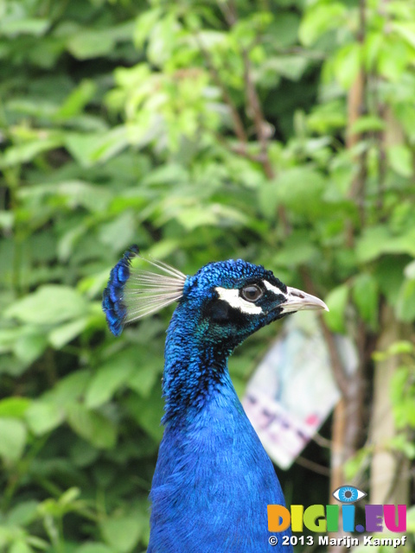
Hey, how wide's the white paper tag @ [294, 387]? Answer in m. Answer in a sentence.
The real width of the white paper tag @ [294, 387] is roughly 0.075m.
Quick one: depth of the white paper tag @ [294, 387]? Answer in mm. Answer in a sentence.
From the lens, the white paper tag @ [294, 387] is about 1009mm away.
